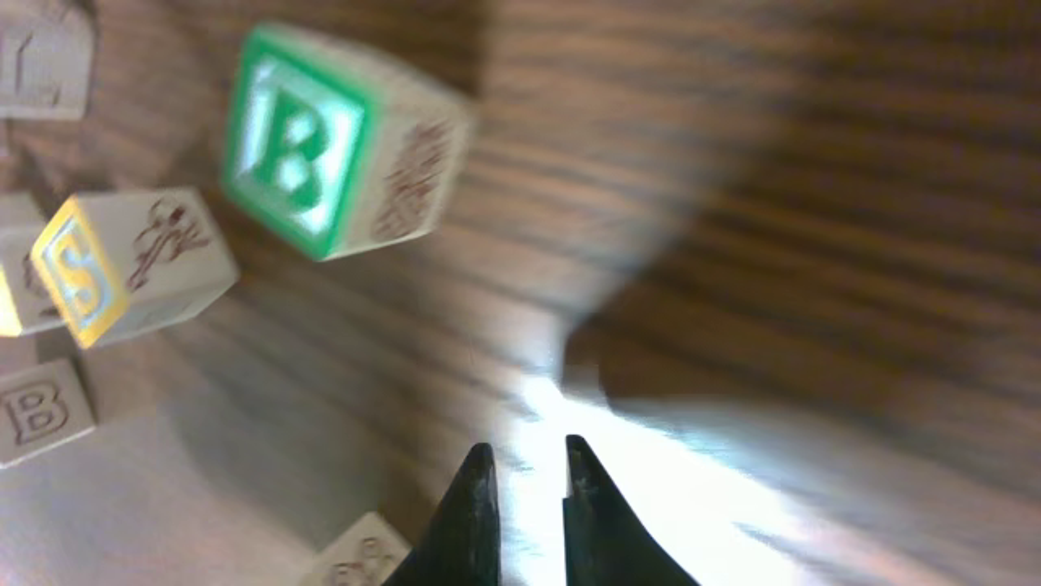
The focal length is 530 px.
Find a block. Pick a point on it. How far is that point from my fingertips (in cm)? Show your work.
Where the fingertips would meet: at (514, 484), depth ≈ 9.5 cm
Block: at (348, 129), depth ≈ 8.2 cm
Forward = object depth − fingertip depth = 8.2 − 9.5 = -1.3 cm
Right of the fingertips ≈ -2.6 cm
Down from the fingertips ≈ -6.0 cm
Straight-line distance = √(forward² + right² + down²) = √((-1.3)² + (-2.6)² + (-6.0)²) = 6.7 cm
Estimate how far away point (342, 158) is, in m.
0.084
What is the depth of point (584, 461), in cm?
8.1
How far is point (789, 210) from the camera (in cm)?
8.5
